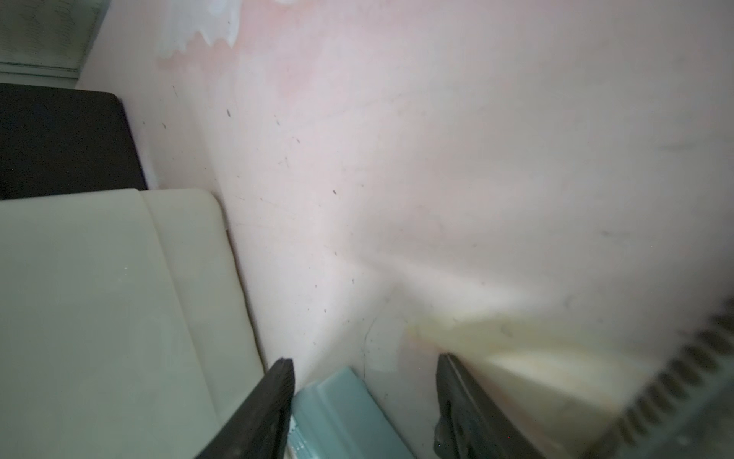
Prompt: Give me the depth of the point at (245, 127).
Response: 143 millimeters.

Prompt: Give me the depth of the point at (299, 319).
Response: 158 millimeters.

Prompt: Give me the depth of the point at (511, 46).
Response: 61 millimeters.

